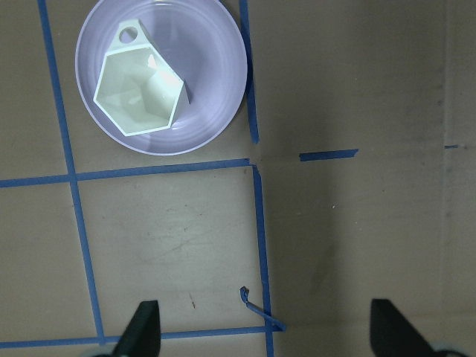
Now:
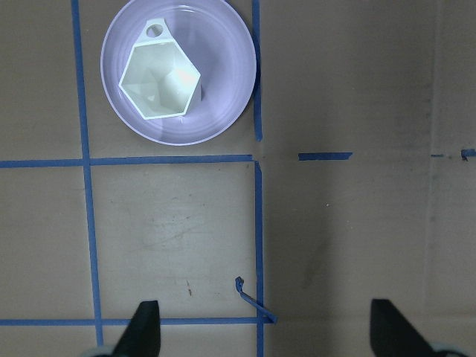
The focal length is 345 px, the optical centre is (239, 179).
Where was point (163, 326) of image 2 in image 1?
[167, 339]
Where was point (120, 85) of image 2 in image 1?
[95, 99]
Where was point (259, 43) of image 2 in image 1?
[249, 35]
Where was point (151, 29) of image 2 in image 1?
[125, 32]
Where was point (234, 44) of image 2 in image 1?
[221, 38]
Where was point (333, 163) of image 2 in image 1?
[338, 162]
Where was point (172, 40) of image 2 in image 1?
[148, 45]
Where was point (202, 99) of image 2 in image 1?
[190, 102]
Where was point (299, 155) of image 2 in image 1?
[300, 155]
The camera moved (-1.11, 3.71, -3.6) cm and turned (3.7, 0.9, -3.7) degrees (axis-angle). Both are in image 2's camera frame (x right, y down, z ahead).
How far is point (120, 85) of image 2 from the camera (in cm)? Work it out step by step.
In image 1: (95, 99)
Lens distortion: small
With the camera's turn undone = (95, 99) rotated by (-3.7, -0.9, 3.7) degrees = (95, 113)
Disparity in y = 113 − 85 = 28 px
Pixels from centre = 113 − 179 = -66 px
Depth = (focal length × move down − pixels from centre × move ahead) ÷ disparity = (345 × 3.71 − (-66) × (-3.6)) ÷ 28 = (1279.95 − 237.6) ÷ 28 = 1042.35 ÷ 28 = 37.2 cm
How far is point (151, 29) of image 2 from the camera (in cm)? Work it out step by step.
In image 1: (125, 32)
Lens distortion: small
With the camera's turn undone = (125, 32) rotated by (-3.7, -0.9, 3.7) degrees = (131, 50)
Disparity in y = 50 − 29 = 21 px
Pixels from centre = 50 − 179 = -129 px
Depth = (focal length × move down − pixels from centre × move ahead) ÷ disparity = (345 × 3.71 − (-129) × (-3.6)) ÷ 21 = (1279.95 − 464.4) ÷ 21 = 815.55 ÷ 21 = 38.8 cm
